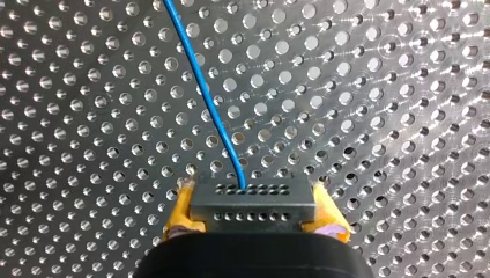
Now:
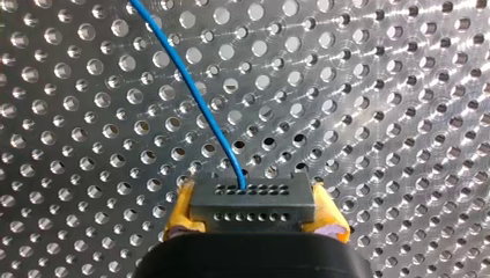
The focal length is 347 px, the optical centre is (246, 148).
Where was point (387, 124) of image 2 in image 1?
[432, 138]
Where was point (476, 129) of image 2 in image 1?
out of view
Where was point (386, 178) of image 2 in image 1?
[432, 188]
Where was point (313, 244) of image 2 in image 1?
on the gripper
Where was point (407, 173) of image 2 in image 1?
[452, 183]
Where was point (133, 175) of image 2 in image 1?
hidden
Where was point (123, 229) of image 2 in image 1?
hidden
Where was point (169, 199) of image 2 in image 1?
hidden
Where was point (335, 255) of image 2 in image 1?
on the gripper
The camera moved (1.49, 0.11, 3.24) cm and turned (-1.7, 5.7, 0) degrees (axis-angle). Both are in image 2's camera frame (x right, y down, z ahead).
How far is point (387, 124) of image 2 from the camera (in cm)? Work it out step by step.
Same point in image 1: (432, 138)
Lens distortion: small
Without the rotation = (432, 138) rotated by (1.7, -5.7, 0) degrees = (390, 128)
Shift in y = 128 - 124 = 4 px, too small to triangulate
Depth ~ 22.5 cm
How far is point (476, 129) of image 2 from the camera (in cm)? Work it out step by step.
Same point in image 1: out of view, so can't triangulate
Depth ~ 22.7 cm
